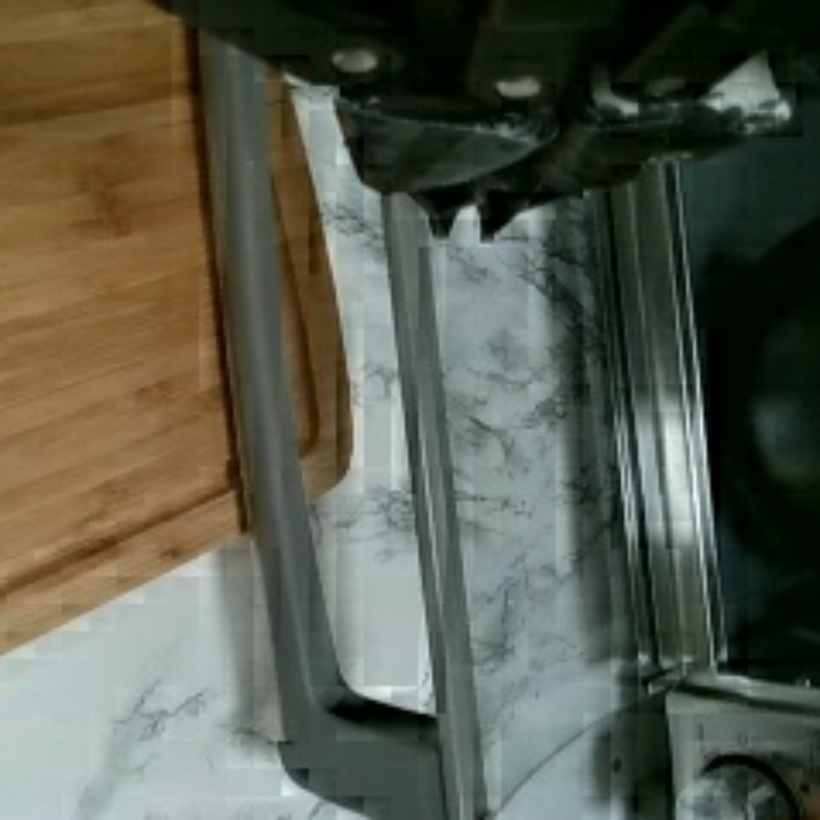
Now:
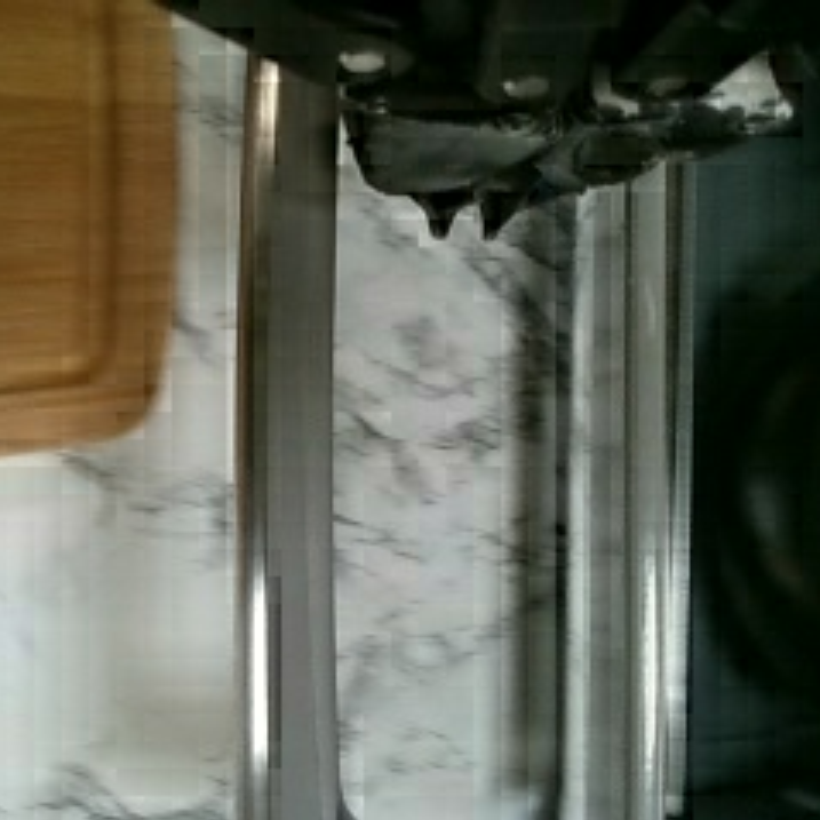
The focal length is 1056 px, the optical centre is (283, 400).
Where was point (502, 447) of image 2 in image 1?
[567, 415]
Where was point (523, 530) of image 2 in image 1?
[589, 474]
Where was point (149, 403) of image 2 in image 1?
[349, 455]
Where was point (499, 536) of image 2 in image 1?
[575, 483]
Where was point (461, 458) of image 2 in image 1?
[542, 431]
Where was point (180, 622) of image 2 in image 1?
[381, 600]
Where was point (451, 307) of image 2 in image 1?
[519, 316]
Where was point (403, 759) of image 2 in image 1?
[540, 660]
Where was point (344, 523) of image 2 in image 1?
[479, 500]
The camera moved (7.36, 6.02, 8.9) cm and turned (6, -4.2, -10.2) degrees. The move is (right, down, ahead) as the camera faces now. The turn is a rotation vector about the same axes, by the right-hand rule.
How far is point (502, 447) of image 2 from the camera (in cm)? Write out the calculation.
Match in image 1: (567, 415)
Lens distortion: small
Corrected for the turn = (567, 415) rotated by (-6, 4.2, 10.2) degrees = (637, 586)
Shift in y = 586 - 447 = 139 px
Pixels from centre = 586 - 400 = 186 px
Depth = (focal length * move down - pixels from centre * move ahead) / shift = (1056 * 6.02 - 186 * 8.9) / 139 = (6357.12 - 1655.4) / 139 = 4701.72 / 139 = 33.8 cm
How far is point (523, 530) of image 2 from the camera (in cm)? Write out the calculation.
Match in image 1: (589, 474)
Lens distortion: small
Corrected for the turn = (589, 474) rotated by (-6, 4.2, 10.2) degrees = (651, 652)
Shift in x = 651 - 523 = 128 px
Pixels from centre = 651 - 283 = 368 px
Depth = (focal length * move right - pixels from centre * move ahead) / shift = (1056 * 7.36 - 368 * 8.9) / 128 = (7772.16 - 3275.2) / 128 = 4496.96 / 128 = 35.1 cm
